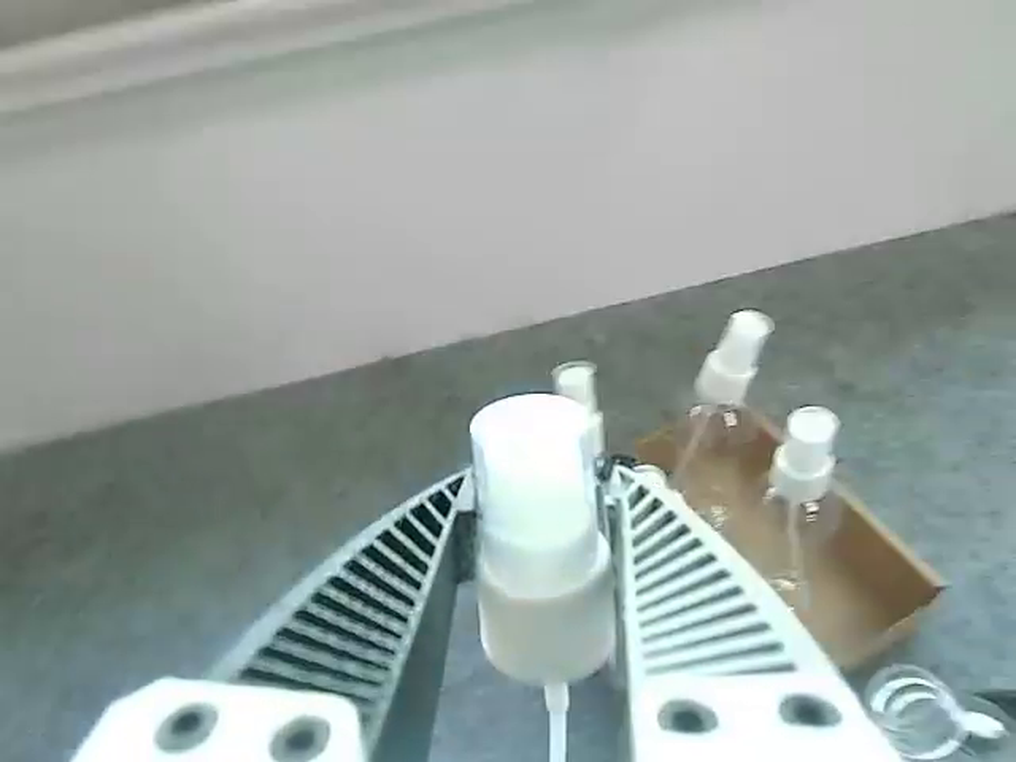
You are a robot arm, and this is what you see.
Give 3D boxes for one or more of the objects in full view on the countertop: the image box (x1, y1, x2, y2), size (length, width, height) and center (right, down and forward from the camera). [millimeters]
clear plastic bottle: [672, 310, 773, 530]; [47, 36, 147]; [113, 20, 381] mm

